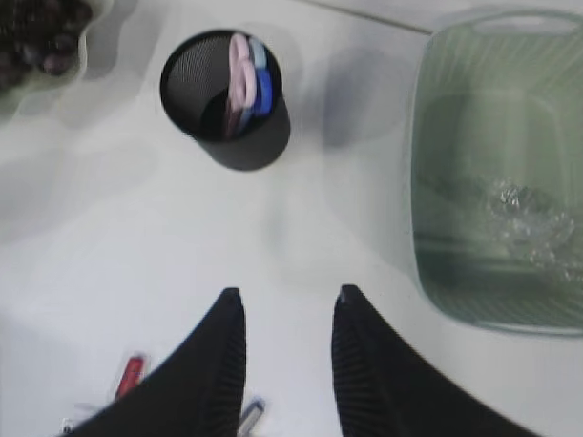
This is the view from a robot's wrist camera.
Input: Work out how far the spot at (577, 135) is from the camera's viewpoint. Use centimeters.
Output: 37 centimeters
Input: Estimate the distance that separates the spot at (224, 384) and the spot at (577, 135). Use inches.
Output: 15 inches
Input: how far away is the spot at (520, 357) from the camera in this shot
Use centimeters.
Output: 37 centimeters
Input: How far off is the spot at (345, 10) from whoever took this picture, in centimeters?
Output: 42 centimeters
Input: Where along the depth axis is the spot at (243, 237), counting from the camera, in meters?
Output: 0.40 meters
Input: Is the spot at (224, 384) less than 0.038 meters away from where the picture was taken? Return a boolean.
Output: false
